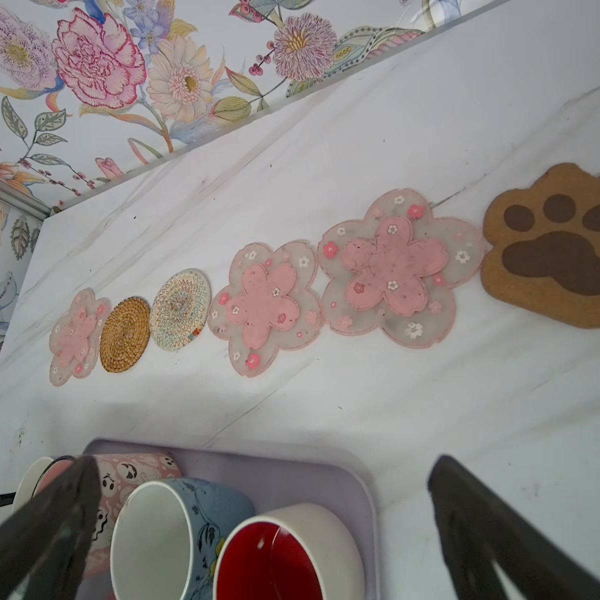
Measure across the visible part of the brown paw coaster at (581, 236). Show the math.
Real span ≈ 11.5 cm
Edge pixels: (576, 326), (593, 176)
Span in the image = √((593 − 576)² + (326 − 176)²) = 151 px
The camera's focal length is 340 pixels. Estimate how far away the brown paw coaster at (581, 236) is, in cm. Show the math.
Distance = focal length × real span / span in the image = 340 × 11.5 / 151 = 25.9 cm
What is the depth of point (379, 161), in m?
0.377
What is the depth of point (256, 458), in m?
0.324
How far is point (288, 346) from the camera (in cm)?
35.3
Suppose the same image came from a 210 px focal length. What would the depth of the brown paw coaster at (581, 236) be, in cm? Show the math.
Distance = focal length × real span / span in the image = 210 × 11.5 / 151 = 16.0 cm
